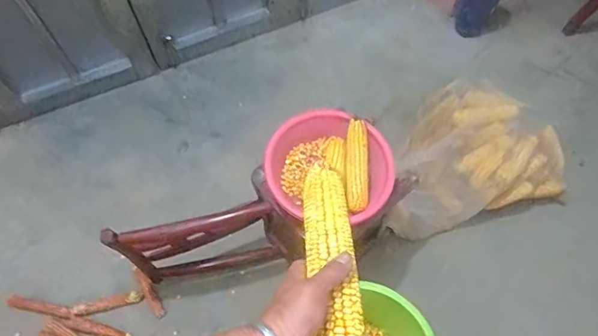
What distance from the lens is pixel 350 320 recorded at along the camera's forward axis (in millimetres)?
431

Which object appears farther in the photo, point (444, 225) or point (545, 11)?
point (545, 11)

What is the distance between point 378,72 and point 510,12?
59.3cm

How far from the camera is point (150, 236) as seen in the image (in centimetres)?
108.6

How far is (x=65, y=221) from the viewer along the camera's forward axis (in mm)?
1421

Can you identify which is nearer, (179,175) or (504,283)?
(504,283)

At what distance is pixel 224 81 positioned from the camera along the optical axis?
1687 mm

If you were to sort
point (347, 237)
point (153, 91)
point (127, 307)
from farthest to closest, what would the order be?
point (153, 91), point (127, 307), point (347, 237)

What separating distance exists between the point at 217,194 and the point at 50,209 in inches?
20.16

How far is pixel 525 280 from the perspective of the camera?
1321 mm

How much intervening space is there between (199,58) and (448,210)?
1028 millimetres

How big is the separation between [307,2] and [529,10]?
2.879ft

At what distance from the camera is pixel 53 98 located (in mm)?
1586

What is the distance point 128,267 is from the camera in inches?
54.33

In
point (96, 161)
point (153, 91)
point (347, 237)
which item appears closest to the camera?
point (347, 237)

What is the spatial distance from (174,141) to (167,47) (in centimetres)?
36.8

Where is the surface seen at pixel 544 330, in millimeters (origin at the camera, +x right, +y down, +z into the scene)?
(684, 453, 1289)

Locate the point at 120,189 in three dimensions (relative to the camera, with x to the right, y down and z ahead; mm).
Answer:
(-561, 67, 1457)

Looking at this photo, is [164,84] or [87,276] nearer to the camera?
[87,276]

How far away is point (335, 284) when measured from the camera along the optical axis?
431 millimetres

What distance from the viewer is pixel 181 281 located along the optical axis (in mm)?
1335

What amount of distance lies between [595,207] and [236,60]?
4.449ft

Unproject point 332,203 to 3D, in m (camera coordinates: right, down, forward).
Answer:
(0.035, 0.037, 0.487)
